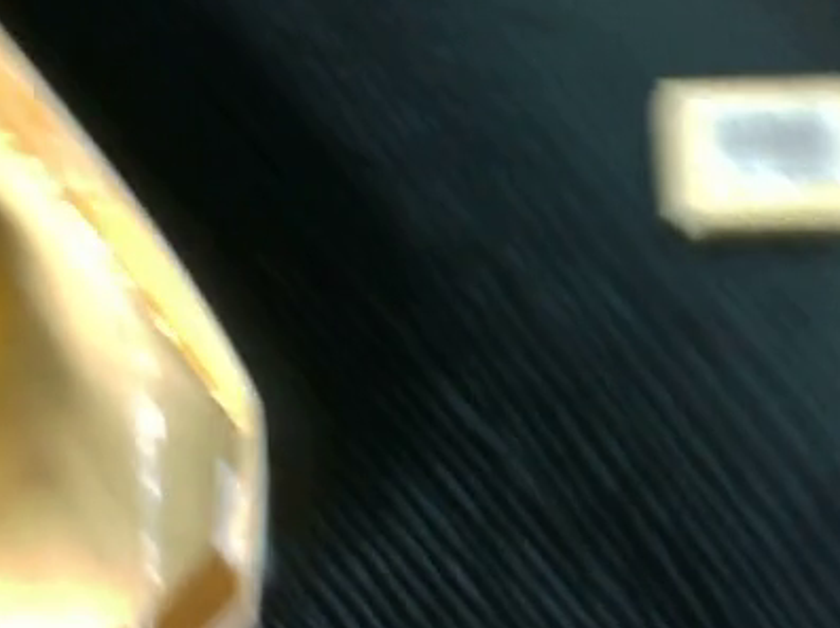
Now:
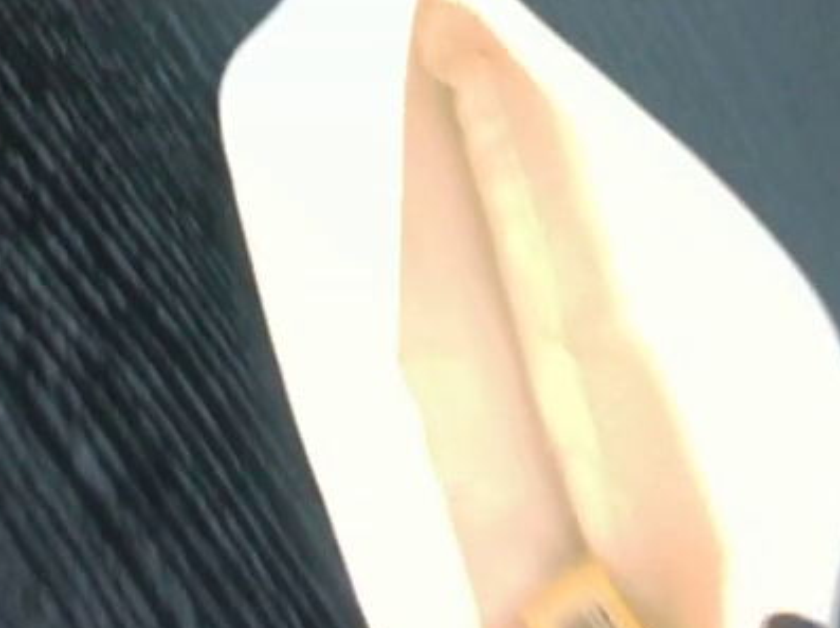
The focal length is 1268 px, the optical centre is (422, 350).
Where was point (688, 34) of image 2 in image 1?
out of view
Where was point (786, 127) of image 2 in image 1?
out of view
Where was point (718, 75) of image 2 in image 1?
out of view
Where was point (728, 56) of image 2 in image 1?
out of view
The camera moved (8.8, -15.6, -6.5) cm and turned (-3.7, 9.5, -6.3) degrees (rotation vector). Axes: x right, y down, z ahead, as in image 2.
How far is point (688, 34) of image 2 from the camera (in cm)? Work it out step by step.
Same point in image 1: out of view, so can't triangulate
Depth by eye: about 32.1 cm
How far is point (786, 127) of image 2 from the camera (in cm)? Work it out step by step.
Same point in image 1: out of view, so can't triangulate
Depth by eye: about 32.7 cm
